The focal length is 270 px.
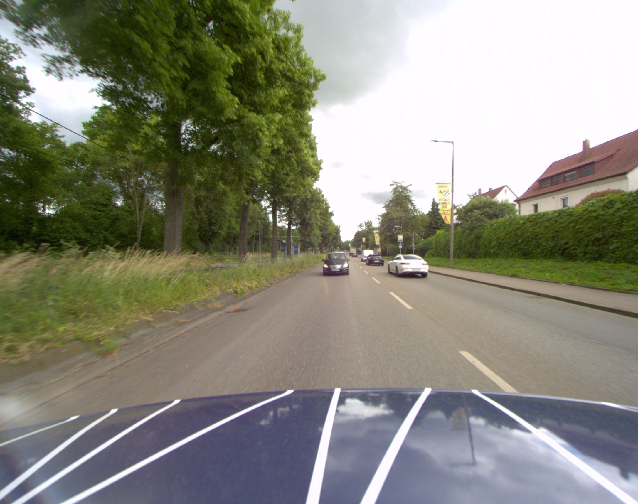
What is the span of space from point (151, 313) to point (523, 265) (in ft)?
60.3

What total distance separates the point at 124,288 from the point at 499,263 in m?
20.0

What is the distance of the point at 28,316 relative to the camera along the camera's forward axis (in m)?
4.22

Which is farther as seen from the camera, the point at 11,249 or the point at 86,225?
the point at 86,225

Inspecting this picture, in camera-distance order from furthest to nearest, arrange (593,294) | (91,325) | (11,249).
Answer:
(11,249)
(593,294)
(91,325)

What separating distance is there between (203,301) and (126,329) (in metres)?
2.36

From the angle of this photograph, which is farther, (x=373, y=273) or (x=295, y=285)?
(x=373, y=273)

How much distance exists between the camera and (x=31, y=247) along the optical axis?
20.5 meters

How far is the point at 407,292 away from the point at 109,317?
909cm

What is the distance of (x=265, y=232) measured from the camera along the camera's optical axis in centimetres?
7062

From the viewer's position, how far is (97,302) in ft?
16.6

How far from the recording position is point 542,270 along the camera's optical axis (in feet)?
42.6

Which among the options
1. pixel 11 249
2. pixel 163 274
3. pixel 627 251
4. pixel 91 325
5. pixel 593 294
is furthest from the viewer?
pixel 11 249

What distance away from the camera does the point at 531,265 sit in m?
14.4

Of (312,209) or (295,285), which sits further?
(312,209)

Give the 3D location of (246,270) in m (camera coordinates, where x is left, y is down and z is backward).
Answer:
(3.49, 0.92, -13.43)

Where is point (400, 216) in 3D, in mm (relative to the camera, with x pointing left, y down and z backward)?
(-14619, -6149, -45984)

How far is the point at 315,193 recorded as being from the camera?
25210 millimetres

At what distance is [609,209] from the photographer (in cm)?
1071

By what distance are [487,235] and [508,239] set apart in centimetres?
261

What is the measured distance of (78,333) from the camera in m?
4.12

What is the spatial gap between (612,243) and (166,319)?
1670cm

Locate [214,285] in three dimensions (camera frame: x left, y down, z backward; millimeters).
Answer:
(3378, 1120, -9080)
